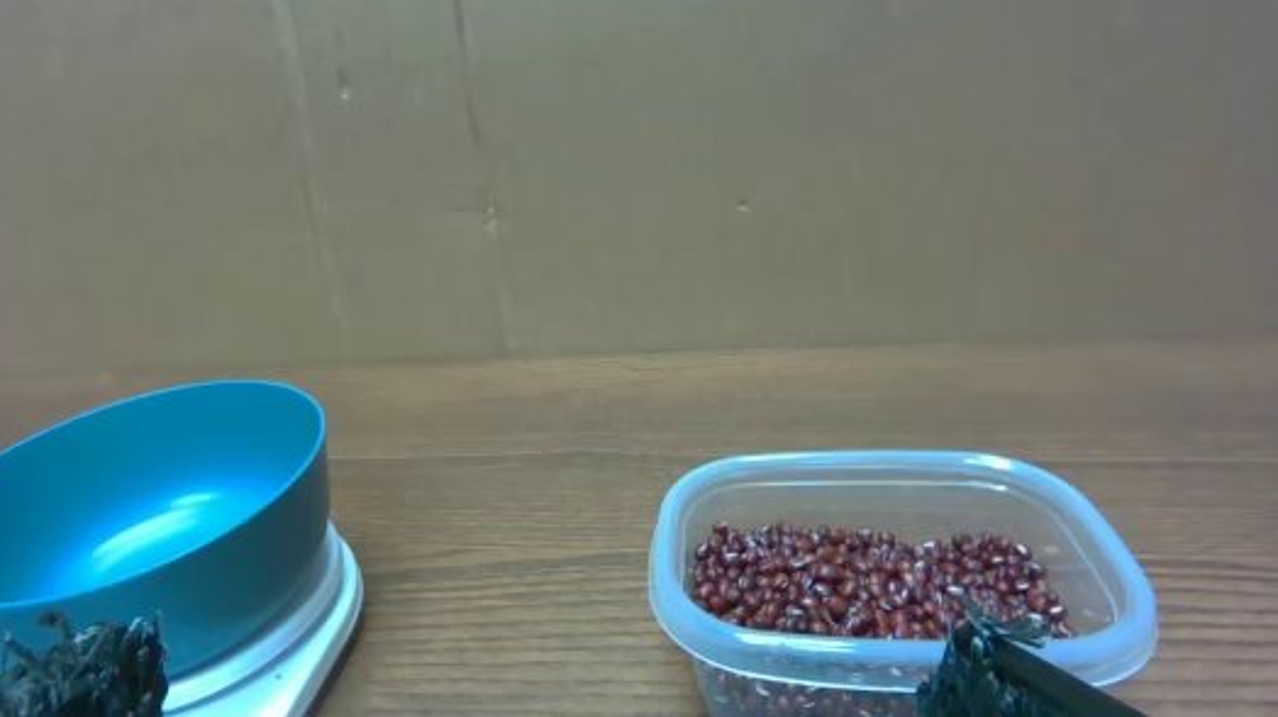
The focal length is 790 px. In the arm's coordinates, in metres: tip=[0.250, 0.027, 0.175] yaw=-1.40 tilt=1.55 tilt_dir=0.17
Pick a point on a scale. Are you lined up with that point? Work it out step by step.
Scale: at (237, 706)
Spot straight below the gripper: below the picture
Offset right in the picture ≈ -0.146 m
Offset up in the picture ≈ 0.156 m
Picture right, in the arm's axes = (cos(yaw), sin(yaw)) = (cos(-1.40), sin(-1.40)) = (0.170, -0.985)
Picture up, in the arm's axes = (-sin(yaw), cos(yaw)) = (0.985, 0.170)
Move = offset right × picture right + offset up × picture up = -0.146 × (0.170, -0.985) + 0.156 × (0.985, 0.170) = (0.129, 0.170) m
Target = tip + move = (0.250, 0.027) + (0.129, 0.170) = (0.379, 0.197) m
Distance to move = √(0.129² + 0.170²) = 0.213 m
Lined up (within 0.02 m)? 0.213 ≥ 0.02, so no
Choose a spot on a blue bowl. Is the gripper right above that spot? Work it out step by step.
Blue bowl: at (147, 513)
Spot straight below the gripper: below the picture
Offset right in the picture ≈ -0.225 m
Offset up in the picture ≈ 0.261 m
Picture right, in the arm's axes = (cos(yaw), sin(yaw)) = (cos(-1.40), sin(-1.40)) = (0.170, -0.985)
Picture up, in the arm's axes = (-sin(yaw), cos(yaw)) = (0.985, 0.170)
Move = offset right × picture right + offset up × picture up = -0.225 × (0.170, -0.985) + 0.261 × (0.985, 0.170) = (0.219, 0.266) m
Target = tip + move = (0.250, 0.027) + (0.219, 0.266) = (0.469, 0.293) m
Distance to move = √(0.219² + 0.266²) = 0.345 m
Lined up (within 0.02 m)? 0.345 ≥ 0.02, so no
